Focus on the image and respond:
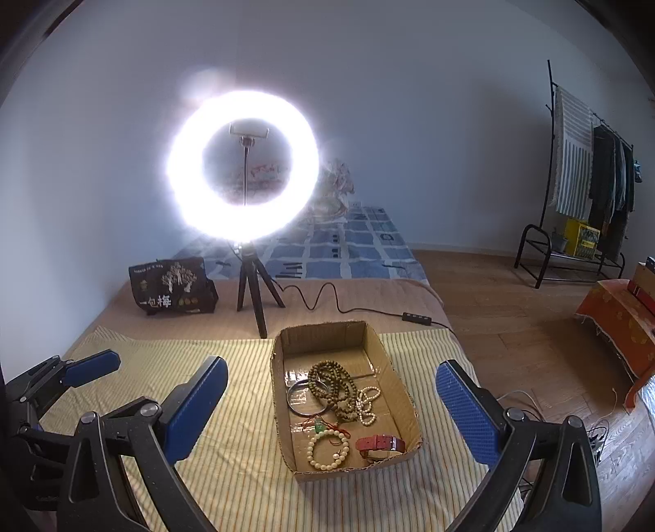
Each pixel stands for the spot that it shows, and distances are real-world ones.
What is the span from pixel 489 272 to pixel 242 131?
67.71 inches

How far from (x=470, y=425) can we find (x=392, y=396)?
0.306 metres

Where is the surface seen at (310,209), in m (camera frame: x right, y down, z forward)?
(-0.089, -0.375, 1.226)

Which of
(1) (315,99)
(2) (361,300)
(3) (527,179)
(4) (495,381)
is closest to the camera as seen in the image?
(2) (361,300)

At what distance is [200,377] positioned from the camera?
0.290 feet

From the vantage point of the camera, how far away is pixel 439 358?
44.5 cm

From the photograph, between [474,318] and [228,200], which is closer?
[228,200]

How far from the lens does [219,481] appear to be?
239 mm

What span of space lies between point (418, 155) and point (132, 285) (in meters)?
1.718

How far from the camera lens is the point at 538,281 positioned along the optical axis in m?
1.285

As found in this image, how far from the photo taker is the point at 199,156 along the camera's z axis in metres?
0.368

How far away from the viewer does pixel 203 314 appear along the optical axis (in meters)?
0.575

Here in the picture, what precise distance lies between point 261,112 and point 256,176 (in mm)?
861

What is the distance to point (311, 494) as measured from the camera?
24.0 centimetres

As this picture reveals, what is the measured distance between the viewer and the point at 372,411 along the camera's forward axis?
35.3cm

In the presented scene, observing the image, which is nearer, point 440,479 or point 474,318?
point 440,479

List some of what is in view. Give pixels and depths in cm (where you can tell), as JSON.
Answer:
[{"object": "tripod", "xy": [254, 290], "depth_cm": 50.4}, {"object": "small white bead strand", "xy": [366, 402]}, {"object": "black printed bag", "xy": [172, 293], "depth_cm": 53.5}, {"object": "cream bead bracelet", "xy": [327, 450]}, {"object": "clothes rack", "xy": [590, 175]}, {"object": "brown bead necklace", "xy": [329, 378]}]

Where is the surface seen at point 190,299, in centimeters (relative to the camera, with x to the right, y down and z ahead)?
(-33.5, 3.6, 54.7)
